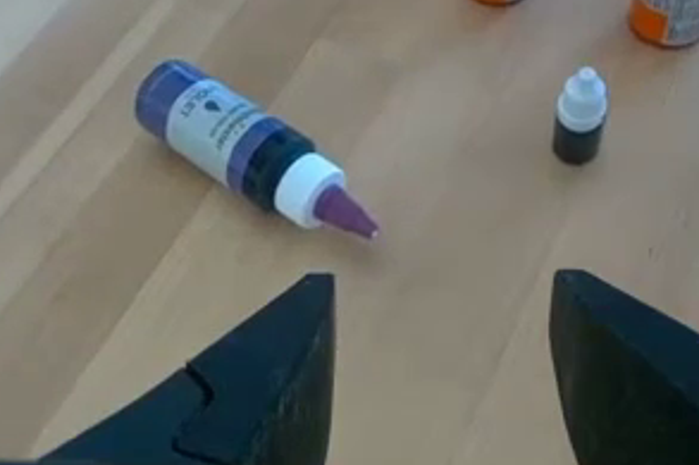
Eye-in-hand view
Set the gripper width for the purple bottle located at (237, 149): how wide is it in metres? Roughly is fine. About 0.03 m.
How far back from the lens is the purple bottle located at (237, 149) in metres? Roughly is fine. About 0.31 m.
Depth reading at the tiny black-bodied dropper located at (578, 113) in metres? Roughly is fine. About 0.29 m.
